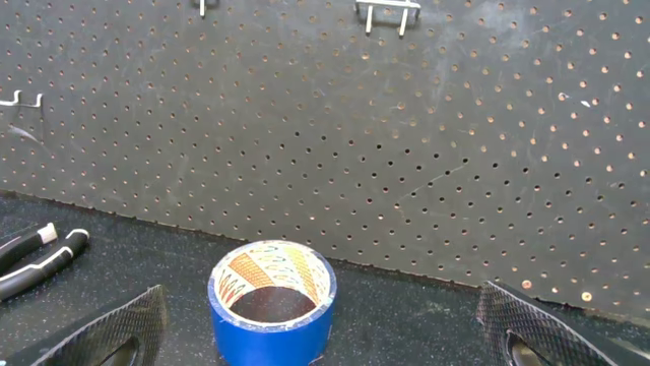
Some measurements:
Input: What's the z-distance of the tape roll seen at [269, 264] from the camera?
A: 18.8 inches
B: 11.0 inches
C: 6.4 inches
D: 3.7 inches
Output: B: 11.0 inches
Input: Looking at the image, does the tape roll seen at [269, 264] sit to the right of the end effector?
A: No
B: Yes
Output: A: No
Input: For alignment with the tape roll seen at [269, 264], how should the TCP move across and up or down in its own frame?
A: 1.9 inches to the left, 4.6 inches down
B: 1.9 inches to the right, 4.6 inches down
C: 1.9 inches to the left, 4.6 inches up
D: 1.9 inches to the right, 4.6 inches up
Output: A: 1.9 inches to the left, 4.6 inches down
